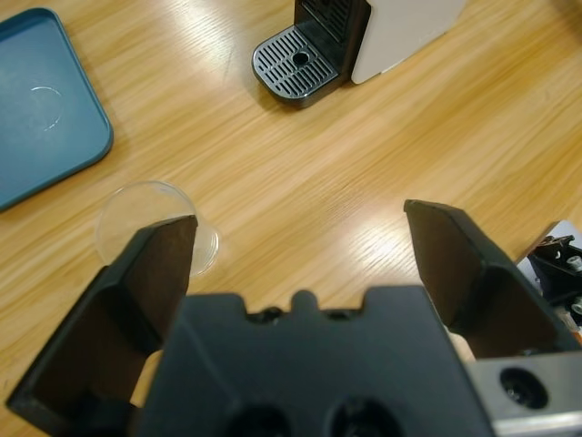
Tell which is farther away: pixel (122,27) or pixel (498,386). Between pixel (122,27) and pixel (498,386), the more distant from the lens is pixel (122,27).
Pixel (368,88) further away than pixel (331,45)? Yes.
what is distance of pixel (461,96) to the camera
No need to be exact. The image puts pixel (461,96) at a depth of 0.34 m.
